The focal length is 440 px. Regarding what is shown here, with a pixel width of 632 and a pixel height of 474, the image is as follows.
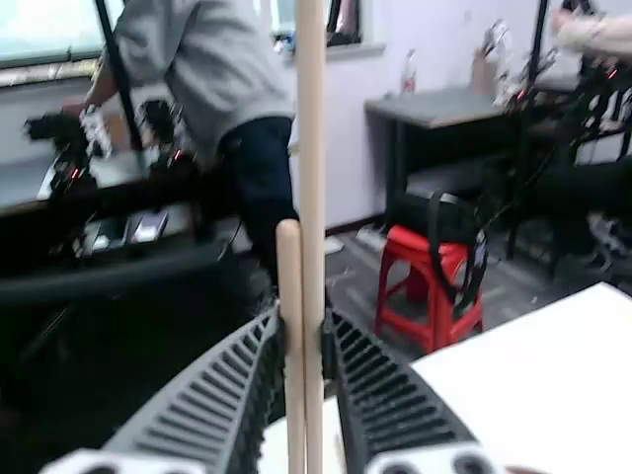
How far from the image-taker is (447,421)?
8.6cm

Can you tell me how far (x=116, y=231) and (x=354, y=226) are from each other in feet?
4.280

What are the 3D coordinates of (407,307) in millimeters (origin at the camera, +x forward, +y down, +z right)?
(1686, 268, 342)

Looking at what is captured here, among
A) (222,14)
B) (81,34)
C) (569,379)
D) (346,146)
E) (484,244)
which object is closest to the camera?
(569,379)

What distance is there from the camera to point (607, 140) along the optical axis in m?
1.933

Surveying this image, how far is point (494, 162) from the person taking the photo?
2.131 metres

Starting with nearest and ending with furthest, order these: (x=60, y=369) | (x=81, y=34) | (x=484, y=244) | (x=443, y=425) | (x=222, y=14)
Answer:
(x=443, y=425) → (x=60, y=369) → (x=222, y=14) → (x=484, y=244) → (x=81, y=34)

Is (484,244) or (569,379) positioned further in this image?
(484,244)

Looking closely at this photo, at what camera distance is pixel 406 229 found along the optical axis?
1468mm

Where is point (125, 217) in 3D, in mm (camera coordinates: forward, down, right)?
(1258, -53, -537)

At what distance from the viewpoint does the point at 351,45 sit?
6.287 feet

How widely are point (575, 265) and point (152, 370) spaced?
1.827 m

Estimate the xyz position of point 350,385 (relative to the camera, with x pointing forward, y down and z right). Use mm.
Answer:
(98, 33, 7)

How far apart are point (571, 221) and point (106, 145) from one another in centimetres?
168.4

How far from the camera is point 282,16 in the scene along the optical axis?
1938mm

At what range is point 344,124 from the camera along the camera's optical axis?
79.91 inches

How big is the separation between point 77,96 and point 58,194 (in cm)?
81.8

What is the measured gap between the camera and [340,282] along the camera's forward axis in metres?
1.897

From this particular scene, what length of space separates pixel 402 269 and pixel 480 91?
897 mm

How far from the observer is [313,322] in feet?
0.417

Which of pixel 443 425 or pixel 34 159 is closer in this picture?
pixel 443 425

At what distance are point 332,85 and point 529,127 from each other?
832 millimetres

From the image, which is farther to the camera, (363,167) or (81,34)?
(363,167)
